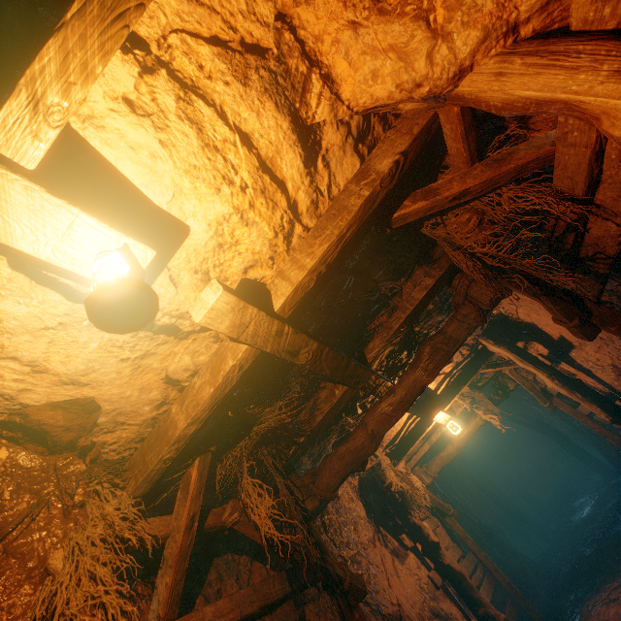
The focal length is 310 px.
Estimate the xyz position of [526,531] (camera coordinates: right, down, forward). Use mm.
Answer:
(9620, 9836, 13836)

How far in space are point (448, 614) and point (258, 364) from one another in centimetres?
604

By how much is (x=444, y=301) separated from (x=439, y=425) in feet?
19.6

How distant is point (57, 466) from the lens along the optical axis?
2369mm

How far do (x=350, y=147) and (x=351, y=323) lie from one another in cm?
209

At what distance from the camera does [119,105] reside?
1610mm

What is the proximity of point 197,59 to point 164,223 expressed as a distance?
0.92m

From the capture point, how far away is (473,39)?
5.25 feet

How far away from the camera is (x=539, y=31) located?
154 cm

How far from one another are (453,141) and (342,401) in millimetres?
3037

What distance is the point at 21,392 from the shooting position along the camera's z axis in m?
2.05

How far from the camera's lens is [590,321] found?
125 inches

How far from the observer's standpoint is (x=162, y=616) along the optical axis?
2.50 meters

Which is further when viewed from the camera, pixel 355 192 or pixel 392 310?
pixel 392 310

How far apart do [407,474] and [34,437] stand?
681cm

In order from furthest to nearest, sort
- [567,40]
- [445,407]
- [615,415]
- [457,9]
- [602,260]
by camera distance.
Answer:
[445,407] > [615,415] > [602,260] > [457,9] > [567,40]

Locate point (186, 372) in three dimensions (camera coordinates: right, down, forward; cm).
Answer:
(-112, 56, 280)

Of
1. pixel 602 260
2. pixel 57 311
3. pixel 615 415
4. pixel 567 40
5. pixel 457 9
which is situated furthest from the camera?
pixel 615 415

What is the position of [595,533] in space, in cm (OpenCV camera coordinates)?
(864, 676, 942)

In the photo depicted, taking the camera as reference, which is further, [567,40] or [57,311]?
[57,311]

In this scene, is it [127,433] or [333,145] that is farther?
[127,433]

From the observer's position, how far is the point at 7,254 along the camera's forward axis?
1.63m

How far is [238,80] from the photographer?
188 cm
